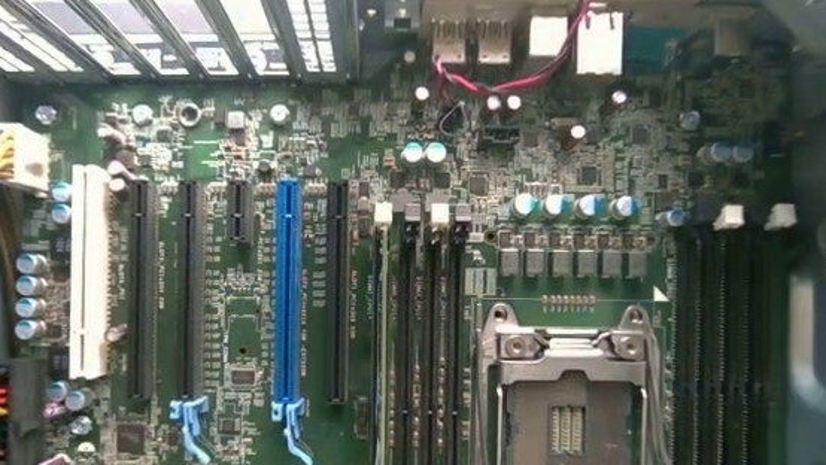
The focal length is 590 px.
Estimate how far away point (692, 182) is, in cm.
24.3
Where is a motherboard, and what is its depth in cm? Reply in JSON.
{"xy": [304, 300], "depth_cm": 24.7}
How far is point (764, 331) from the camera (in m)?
0.24
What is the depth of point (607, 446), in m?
0.24
